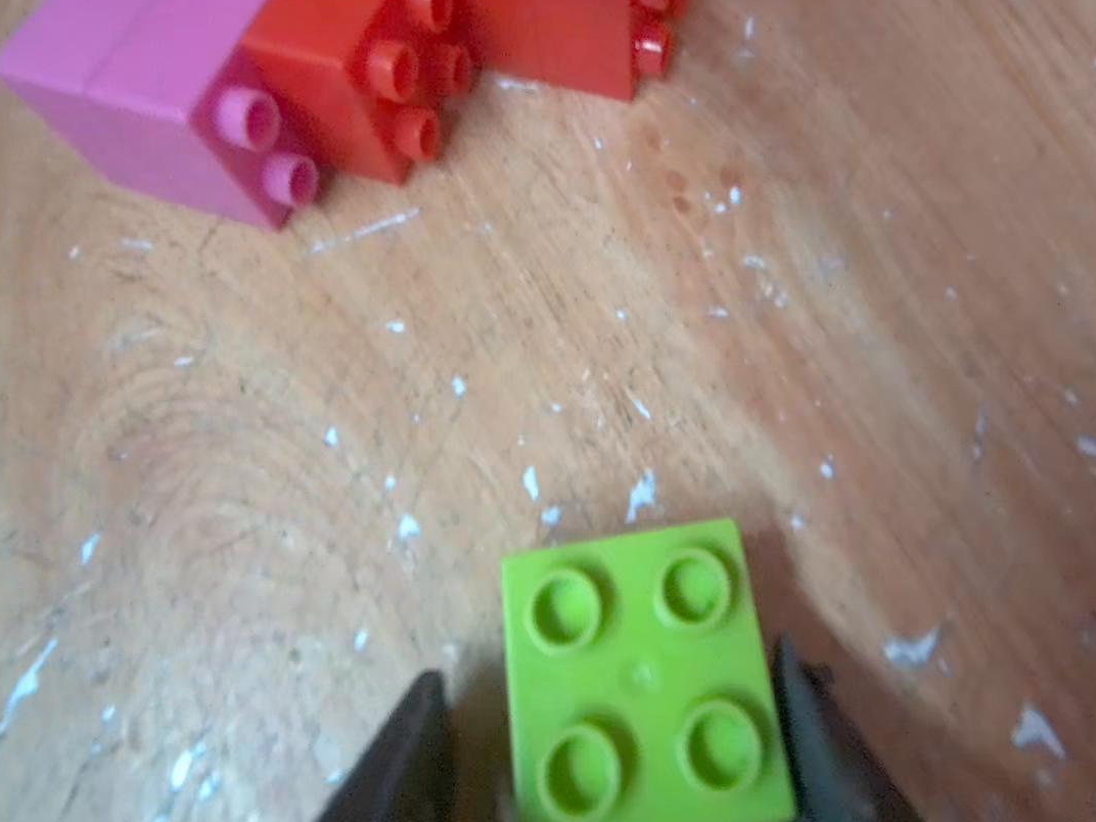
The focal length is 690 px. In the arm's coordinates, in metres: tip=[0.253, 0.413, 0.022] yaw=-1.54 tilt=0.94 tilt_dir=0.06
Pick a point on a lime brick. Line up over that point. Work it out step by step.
Lime brick: pixel (648, 758)
Going straight down, the gripper lands at: (615, 702)
Offset right in the image ≈ 0.005 m
Offset up in the image ≈ -0.005 m
Image right, in the arm's axes = (cos(yaw), sin(yaw)) = (cos(-1.54), sin(-1.54)) = (0.031, -1.000)
Image up, in the arm's axes = (-sin(yaw), cos(yaw)) = (1.000, 0.031)
Move = offset right × image right + offset up × image up = 0.005 × (0.031, -1.000) + (-0.005) × (1.000, 0.031) = (-0.005, -0.005) m
Goal = tip + move = (0.253, 0.413) + (-0.005, -0.005) = (0.248, 0.408) m
Distance to move = √((-0.005)² + (-0.005)²) = 0.007 m
Lined up before the move (within 0.02 m)? 0.007 < 0.02, so yes
